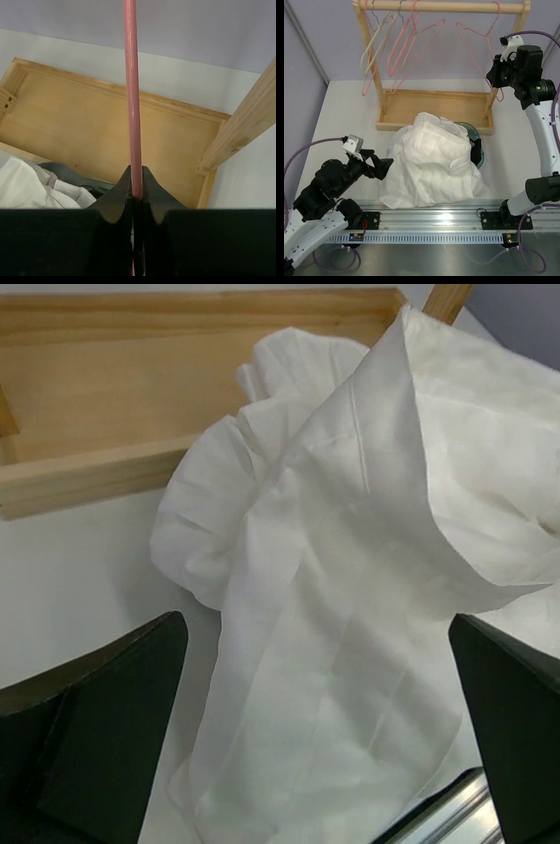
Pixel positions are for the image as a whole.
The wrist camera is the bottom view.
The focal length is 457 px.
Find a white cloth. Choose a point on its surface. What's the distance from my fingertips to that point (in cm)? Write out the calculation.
Where the fingertips would meet: at (321, 627), depth ≈ 14.9 cm
White cloth: at (419, 517), depth ≈ 20.1 cm
Ahead = object depth − fingertip depth = 20.1 − 14.9 = 5.2 cm
Right of the fingertips ≈ 4.3 cm
Down from the fingertips ≈ -4.1 cm
Straight-line distance = √(ahead² + right² + down²) = √(5.2² + 4.3² + (-4.1)²) = 7.9 cm
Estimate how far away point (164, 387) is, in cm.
51.8
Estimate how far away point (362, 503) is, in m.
0.229
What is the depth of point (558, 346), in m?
0.810
